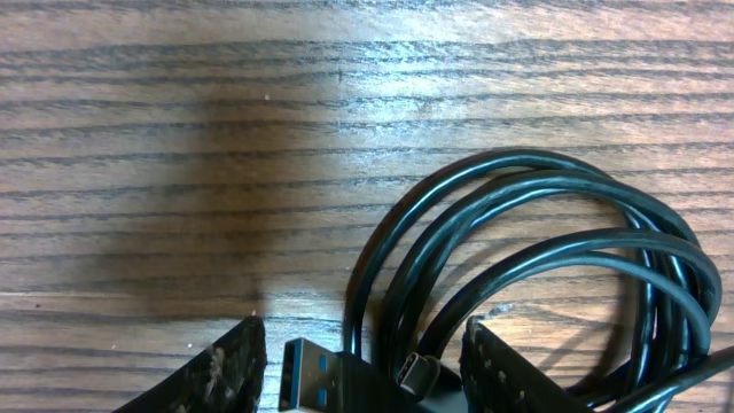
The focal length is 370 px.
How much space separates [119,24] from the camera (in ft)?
0.276

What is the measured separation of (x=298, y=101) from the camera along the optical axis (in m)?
0.095

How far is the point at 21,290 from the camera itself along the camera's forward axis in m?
0.092

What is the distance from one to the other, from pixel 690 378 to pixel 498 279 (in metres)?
0.072

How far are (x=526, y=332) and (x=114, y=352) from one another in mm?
124

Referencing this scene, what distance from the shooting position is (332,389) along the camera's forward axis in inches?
3.18

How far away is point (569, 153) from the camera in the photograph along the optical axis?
11.2 cm

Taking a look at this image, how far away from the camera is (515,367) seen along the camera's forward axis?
68 mm

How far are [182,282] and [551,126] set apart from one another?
0.370 feet

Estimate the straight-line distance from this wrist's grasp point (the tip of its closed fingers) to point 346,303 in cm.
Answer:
1.6

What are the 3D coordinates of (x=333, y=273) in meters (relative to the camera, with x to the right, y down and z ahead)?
(-0.010, 0.019, 0.106)

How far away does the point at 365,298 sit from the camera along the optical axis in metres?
0.108

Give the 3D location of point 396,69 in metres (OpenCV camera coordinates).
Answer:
(0.007, -0.036, 0.098)

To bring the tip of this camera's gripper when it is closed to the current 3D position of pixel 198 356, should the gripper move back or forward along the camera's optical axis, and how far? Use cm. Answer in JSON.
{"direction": "back", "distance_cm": 2.4}

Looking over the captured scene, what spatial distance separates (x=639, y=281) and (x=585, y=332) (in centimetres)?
2.5

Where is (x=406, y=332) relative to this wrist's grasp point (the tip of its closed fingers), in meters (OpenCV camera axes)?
(0.012, 0.003, 0.014)

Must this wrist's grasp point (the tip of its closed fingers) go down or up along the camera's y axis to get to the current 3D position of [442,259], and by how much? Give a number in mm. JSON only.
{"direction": "up", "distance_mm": 19}

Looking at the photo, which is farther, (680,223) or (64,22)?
(680,223)

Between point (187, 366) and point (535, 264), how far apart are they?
0.297 ft

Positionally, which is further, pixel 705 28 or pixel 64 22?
pixel 705 28

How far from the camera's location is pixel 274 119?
0.095 m

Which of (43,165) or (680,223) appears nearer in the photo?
(43,165)

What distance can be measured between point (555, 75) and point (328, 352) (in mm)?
98

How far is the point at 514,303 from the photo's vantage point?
4.73 inches

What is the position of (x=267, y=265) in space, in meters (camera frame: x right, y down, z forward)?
(-0.027, 0.016, 0.102)
